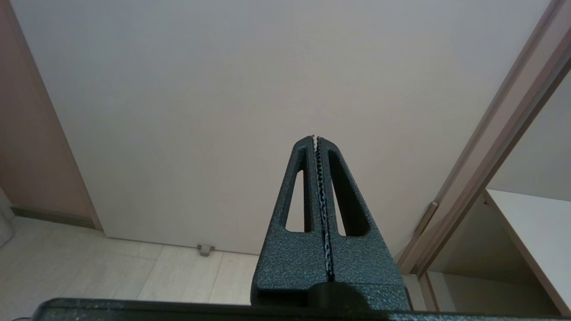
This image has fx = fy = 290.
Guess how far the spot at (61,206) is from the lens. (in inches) 36.2 in.
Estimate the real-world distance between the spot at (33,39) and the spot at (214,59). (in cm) 36.4 cm.
